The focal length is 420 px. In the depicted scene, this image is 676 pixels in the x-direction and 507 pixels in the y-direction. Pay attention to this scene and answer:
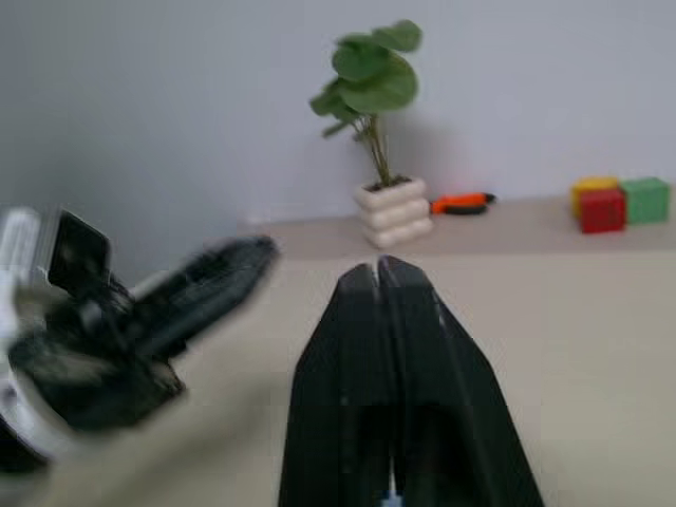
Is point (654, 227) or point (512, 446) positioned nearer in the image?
point (512, 446)

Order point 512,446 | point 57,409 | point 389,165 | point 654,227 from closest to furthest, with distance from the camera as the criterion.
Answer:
point 512,446, point 57,409, point 654,227, point 389,165

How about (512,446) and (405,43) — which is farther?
(405,43)

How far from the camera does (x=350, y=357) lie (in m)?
0.064

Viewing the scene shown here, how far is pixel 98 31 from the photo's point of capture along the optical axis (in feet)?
2.673

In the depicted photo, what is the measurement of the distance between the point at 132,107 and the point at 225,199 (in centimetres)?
27.4

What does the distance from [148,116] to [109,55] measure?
140 mm

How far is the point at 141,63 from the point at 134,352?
2.671ft

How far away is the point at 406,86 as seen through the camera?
488 mm

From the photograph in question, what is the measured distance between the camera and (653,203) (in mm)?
431

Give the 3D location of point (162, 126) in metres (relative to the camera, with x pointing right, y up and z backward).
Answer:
(-0.349, 0.255, -0.838)

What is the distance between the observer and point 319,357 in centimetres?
6.7

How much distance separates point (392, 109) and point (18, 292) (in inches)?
16.32

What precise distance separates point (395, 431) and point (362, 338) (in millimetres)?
15

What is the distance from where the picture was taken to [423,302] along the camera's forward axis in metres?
0.072

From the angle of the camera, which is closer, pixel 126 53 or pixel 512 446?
pixel 512 446

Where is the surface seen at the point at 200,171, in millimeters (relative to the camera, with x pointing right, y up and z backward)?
(-273, 164, -845)

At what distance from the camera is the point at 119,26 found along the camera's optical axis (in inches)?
31.21

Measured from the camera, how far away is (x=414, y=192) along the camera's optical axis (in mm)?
555

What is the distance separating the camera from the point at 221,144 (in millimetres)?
801

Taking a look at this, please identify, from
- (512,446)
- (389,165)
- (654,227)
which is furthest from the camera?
(389,165)

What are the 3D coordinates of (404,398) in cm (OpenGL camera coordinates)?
(1.0, -2.1, -6.1)

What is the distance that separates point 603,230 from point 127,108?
34.52 inches
